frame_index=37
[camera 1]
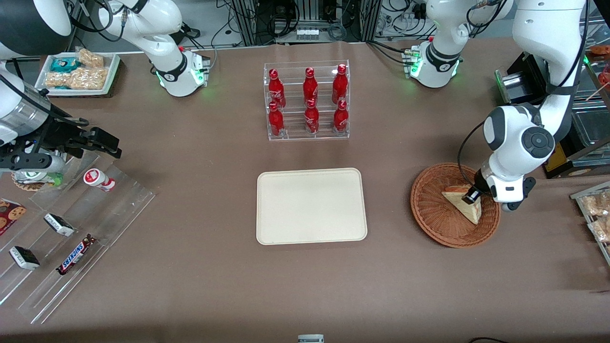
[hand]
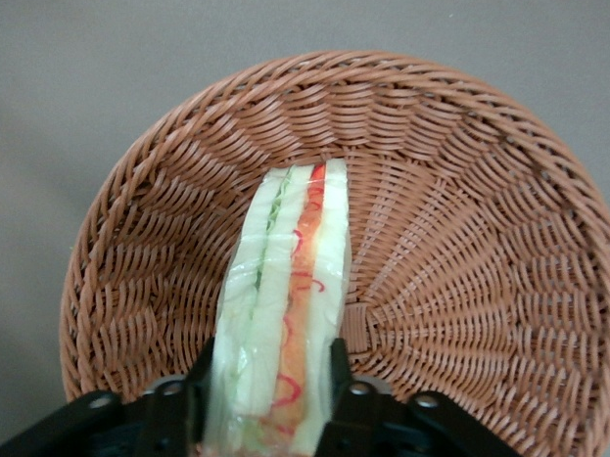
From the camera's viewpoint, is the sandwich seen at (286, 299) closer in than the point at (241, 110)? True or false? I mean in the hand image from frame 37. true
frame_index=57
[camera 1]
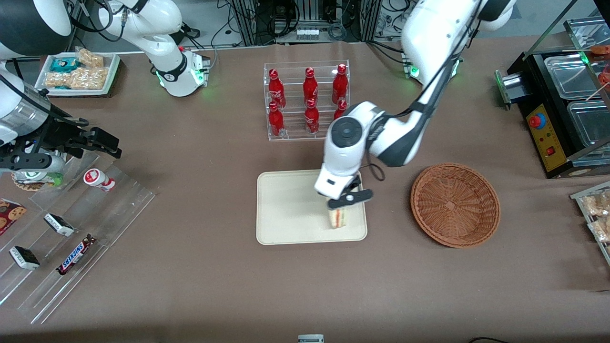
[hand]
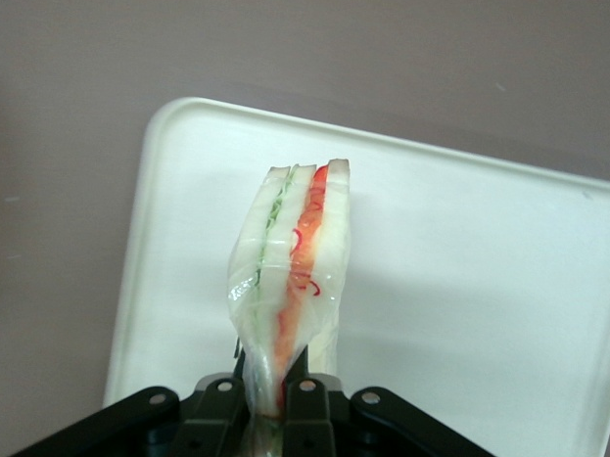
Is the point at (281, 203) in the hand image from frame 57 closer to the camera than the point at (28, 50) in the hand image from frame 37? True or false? true
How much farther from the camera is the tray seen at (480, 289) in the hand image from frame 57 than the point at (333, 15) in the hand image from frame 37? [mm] 63 mm
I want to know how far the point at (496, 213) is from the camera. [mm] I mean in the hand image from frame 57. approx. 287 mm
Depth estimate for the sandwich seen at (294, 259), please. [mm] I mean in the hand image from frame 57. approx. 145 mm
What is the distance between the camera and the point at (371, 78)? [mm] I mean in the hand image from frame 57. approx. 279 mm
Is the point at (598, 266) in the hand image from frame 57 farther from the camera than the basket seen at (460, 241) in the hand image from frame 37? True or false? true
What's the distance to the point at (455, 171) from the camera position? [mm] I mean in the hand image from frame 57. approx. 284 mm
